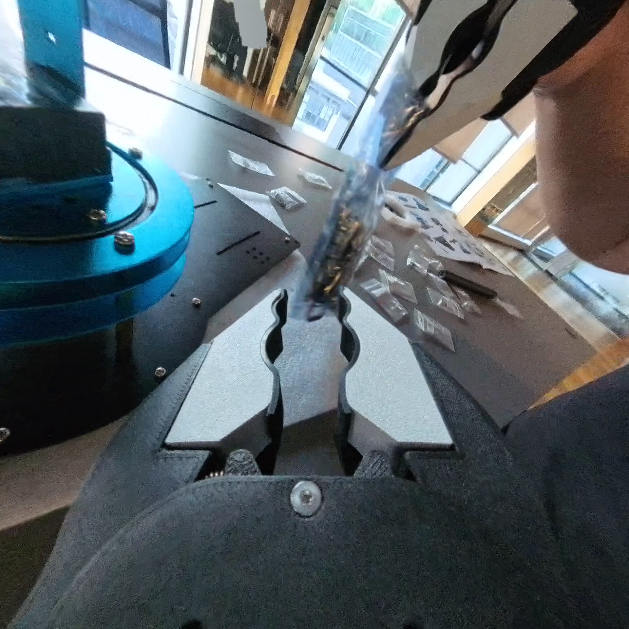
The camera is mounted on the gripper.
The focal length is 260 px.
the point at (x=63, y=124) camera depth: 85 mm
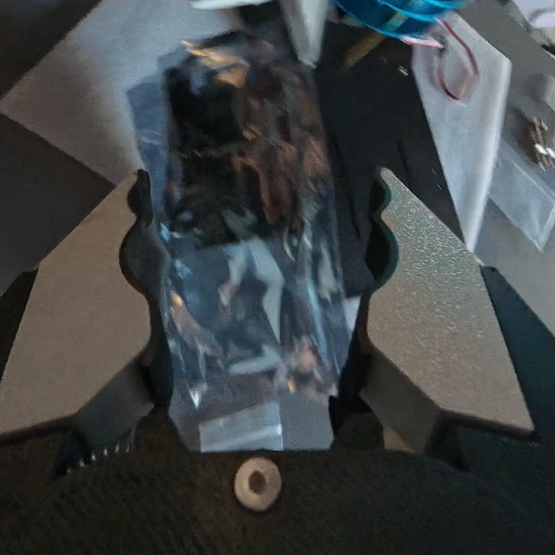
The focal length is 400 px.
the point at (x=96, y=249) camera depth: 93 mm
